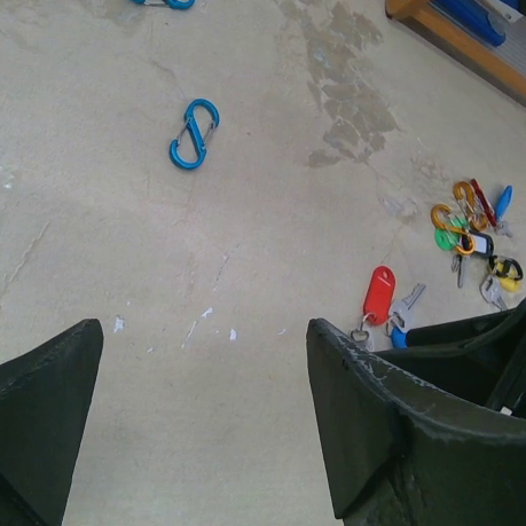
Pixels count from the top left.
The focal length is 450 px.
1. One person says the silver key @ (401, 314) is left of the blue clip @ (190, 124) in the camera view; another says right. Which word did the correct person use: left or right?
right
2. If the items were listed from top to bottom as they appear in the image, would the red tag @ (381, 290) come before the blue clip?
no
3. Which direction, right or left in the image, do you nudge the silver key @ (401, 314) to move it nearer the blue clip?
left
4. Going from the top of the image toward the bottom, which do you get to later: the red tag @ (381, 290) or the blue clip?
the red tag
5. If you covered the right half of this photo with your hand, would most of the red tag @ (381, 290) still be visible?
no
